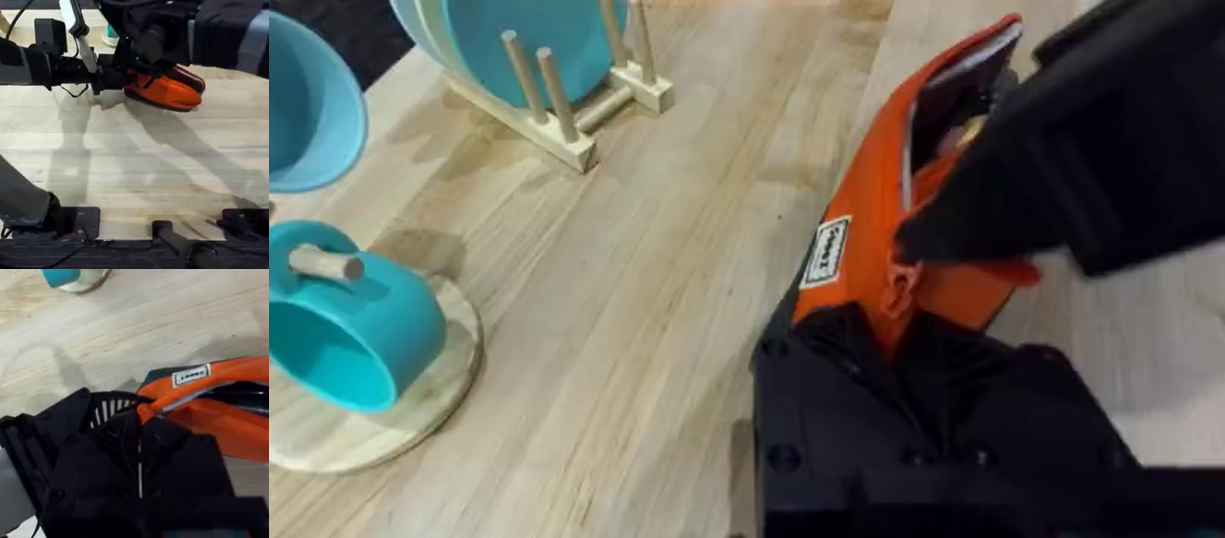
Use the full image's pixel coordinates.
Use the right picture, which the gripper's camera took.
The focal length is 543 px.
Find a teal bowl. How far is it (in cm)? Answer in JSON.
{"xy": [299, 104], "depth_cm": 19.5}
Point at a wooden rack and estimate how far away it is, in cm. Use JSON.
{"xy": [557, 93], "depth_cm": 28.9}
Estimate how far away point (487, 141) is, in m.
0.339
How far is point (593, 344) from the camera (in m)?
0.266
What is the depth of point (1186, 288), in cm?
28.8
